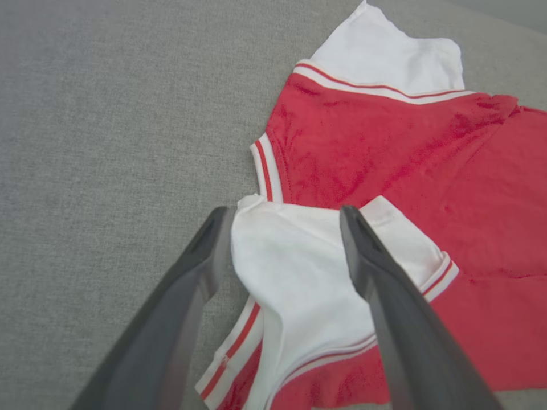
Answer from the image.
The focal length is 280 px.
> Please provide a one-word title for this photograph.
Garment
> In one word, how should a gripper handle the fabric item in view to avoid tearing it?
Gently
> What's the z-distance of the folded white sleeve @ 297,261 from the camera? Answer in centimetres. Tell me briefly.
15.4 centimeters, roughly.
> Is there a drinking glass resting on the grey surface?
No, there is no drinking glass on the grey surface.
